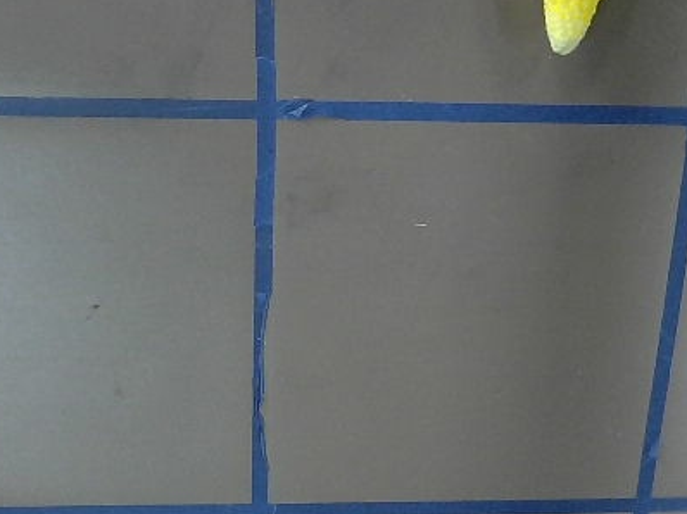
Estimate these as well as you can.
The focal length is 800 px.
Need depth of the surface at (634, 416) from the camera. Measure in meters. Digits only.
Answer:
0.492
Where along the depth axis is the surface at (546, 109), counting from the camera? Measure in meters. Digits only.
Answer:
0.439
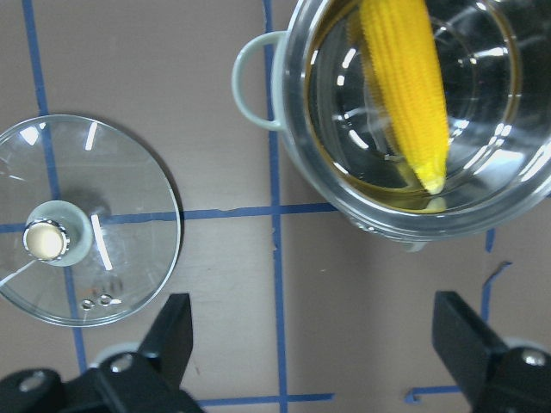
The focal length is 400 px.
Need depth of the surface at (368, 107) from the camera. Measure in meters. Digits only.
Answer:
0.383
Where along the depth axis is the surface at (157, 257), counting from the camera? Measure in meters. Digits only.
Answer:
0.447
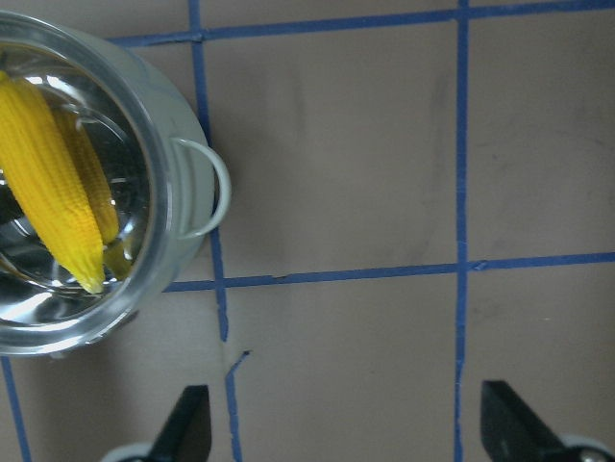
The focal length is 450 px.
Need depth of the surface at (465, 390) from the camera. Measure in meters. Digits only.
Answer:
0.475
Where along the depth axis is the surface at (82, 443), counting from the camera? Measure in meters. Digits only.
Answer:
0.493
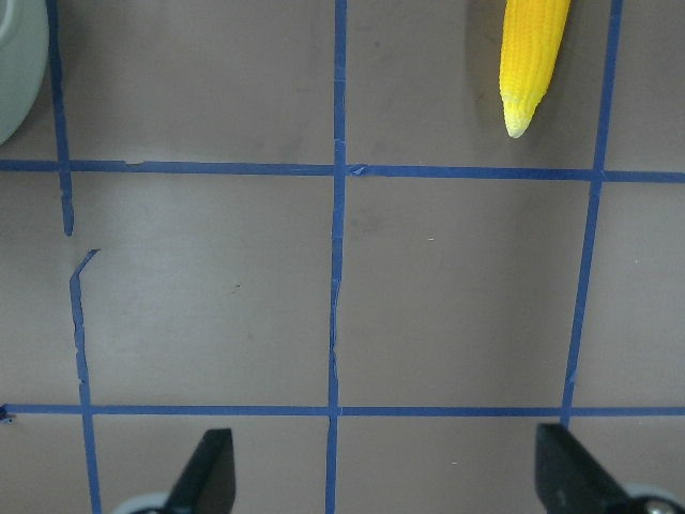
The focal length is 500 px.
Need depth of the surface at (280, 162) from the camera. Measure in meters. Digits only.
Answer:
0.444
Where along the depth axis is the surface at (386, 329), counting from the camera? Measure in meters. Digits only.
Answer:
0.484
